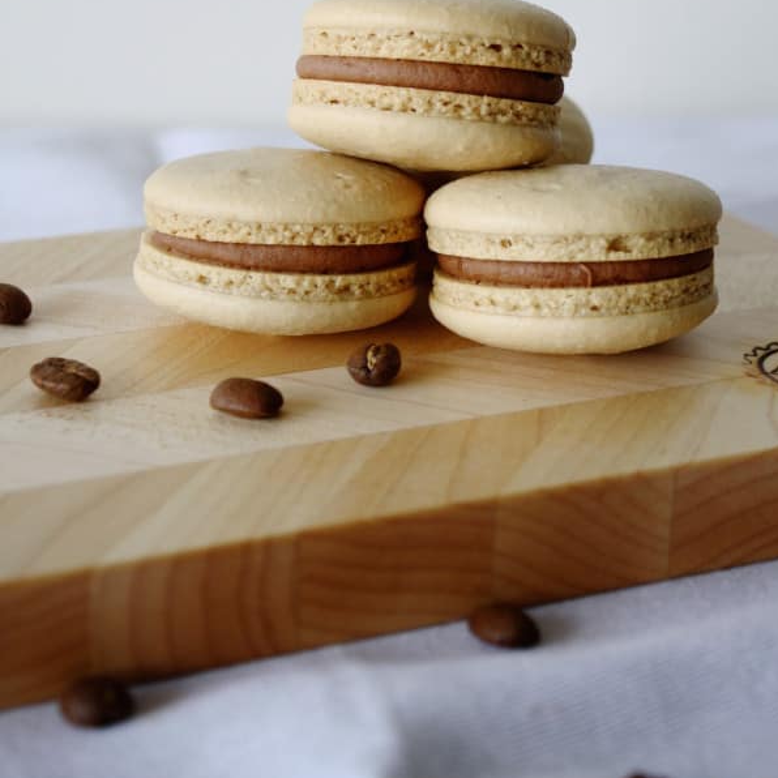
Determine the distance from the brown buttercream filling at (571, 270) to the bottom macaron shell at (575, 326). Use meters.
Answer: 0.008 meters
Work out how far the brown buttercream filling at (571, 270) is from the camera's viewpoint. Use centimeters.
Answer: 27.3 centimeters
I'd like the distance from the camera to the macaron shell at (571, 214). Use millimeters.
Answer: 272 millimeters
